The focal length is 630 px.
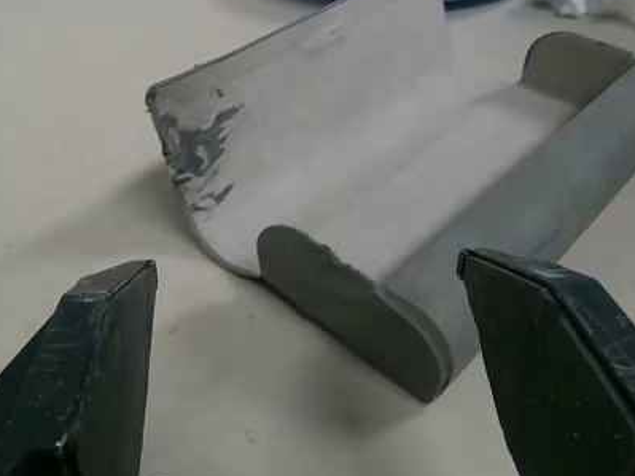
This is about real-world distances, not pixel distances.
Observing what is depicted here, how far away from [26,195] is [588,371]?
0.183 metres

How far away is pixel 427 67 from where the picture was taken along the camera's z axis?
0.830 ft

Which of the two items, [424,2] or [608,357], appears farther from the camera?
[424,2]

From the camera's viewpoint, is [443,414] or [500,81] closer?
[443,414]

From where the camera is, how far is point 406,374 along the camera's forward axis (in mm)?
148

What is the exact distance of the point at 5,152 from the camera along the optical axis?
21.8cm

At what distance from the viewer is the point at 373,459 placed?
0.451ft

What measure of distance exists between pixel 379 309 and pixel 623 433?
77 millimetres

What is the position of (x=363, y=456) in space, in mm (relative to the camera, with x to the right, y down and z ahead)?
(10, 47, 138)

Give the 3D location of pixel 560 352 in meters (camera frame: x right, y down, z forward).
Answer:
(0.028, 0.013, 0.078)

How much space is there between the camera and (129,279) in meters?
0.086

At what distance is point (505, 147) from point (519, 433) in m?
0.153

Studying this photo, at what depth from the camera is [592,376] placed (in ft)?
0.234

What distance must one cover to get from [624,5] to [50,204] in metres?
0.280

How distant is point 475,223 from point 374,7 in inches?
4.29

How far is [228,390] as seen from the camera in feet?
0.491

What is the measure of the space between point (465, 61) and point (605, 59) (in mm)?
66

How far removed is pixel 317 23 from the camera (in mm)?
205

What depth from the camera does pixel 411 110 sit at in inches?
9.29

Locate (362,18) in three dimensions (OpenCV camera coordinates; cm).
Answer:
(1.6, -7.9, 22.4)

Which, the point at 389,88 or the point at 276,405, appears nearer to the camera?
the point at 276,405

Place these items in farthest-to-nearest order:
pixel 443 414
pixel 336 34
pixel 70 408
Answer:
pixel 336 34
pixel 443 414
pixel 70 408

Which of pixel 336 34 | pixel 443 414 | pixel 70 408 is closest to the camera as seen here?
pixel 70 408
